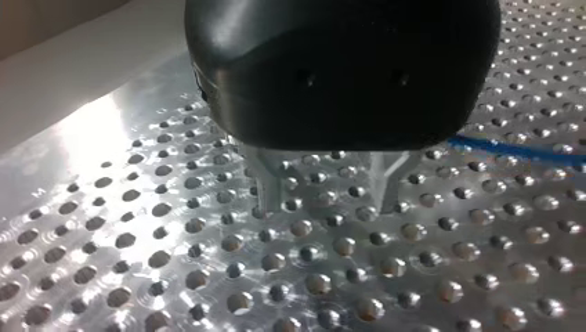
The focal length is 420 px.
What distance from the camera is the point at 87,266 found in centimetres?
16.7

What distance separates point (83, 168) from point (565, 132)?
0.241m

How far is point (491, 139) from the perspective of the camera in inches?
8.16

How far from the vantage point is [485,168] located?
0.192 m

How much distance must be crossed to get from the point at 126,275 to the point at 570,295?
0.159 metres

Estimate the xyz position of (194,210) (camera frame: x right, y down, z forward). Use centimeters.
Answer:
(-4.6, 1.4, 18.6)

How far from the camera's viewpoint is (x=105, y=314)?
0.150 metres

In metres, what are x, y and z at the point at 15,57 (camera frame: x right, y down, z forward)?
(-1.382, -0.597, 2.058)

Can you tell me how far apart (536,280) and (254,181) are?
120 mm

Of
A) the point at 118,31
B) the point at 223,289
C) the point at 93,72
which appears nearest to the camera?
the point at 223,289

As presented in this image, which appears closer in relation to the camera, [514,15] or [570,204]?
[570,204]

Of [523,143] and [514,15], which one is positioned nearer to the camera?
[523,143]

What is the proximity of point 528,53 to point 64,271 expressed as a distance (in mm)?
286

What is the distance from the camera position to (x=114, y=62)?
6.301 ft

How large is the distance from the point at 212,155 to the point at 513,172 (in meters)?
0.143

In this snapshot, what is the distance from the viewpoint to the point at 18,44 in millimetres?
2087

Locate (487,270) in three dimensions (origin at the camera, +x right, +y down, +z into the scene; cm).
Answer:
(6.8, 3.3, 15.1)

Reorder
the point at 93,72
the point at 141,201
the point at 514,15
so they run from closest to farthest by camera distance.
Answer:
the point at 141,201 < the point at 514,15 < the point at 93,72

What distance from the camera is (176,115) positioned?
24.6 cm

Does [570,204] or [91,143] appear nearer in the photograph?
[570,204]

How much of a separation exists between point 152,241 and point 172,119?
0.093 meters

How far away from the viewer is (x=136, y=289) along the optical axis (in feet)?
0.514

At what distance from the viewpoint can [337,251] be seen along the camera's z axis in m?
0.163
